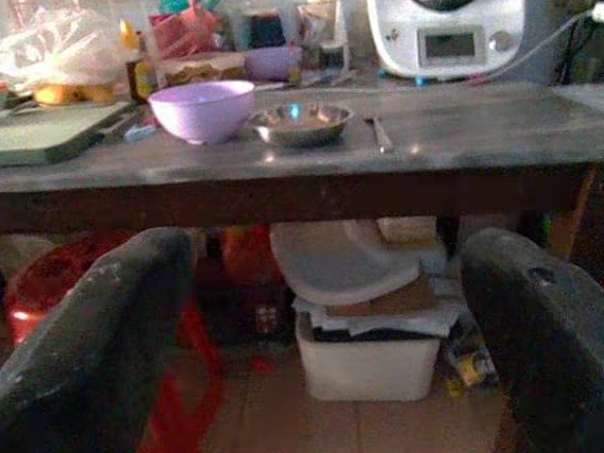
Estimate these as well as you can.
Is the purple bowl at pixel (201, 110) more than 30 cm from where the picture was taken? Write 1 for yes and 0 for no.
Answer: 1
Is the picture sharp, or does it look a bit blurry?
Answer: It looks rather blurry and grainy, with few fine details visible.
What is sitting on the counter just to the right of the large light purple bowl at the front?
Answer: It is a shallow, shiny metal bowl.
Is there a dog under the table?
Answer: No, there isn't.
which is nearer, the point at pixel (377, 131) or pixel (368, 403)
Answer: the point at pixel (377, 131)
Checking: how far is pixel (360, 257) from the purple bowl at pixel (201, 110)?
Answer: 59.9 cm
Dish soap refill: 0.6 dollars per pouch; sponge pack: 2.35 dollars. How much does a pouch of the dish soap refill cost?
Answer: 0.6 dollars
